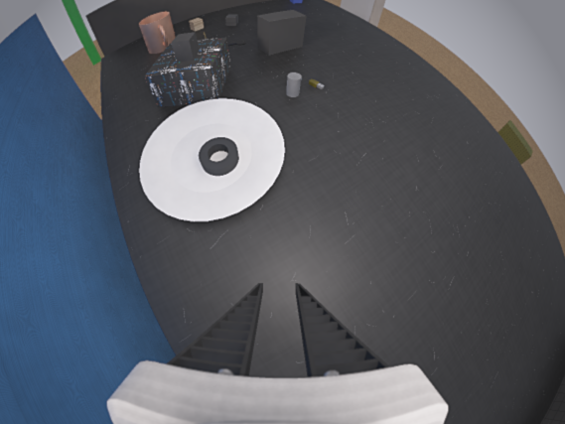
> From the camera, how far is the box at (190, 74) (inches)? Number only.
12.6
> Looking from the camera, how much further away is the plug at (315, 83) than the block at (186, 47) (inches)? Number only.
4.5
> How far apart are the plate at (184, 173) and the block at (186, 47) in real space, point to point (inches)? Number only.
8.9
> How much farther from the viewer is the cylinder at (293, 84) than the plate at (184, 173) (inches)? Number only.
2.0
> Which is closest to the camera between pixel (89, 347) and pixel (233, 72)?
pixel (89, 347)
